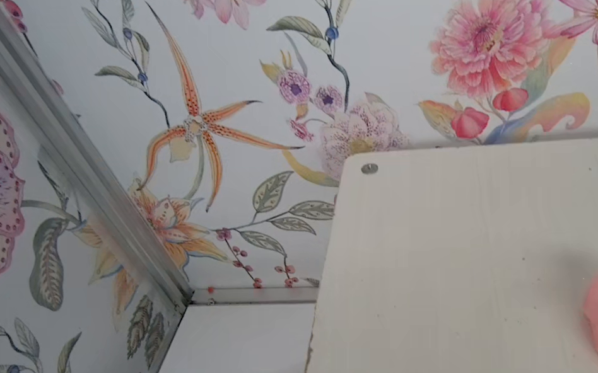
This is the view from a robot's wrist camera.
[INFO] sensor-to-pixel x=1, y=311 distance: 53.5 centimetres
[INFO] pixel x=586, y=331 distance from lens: 16.7 centimetres
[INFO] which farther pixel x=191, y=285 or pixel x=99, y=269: Pixel x=191, y=285
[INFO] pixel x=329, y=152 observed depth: 56.3 centimetres
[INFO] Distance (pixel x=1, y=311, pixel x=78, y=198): 15.8 centimetres
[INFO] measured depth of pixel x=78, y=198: 64.2 centimetres
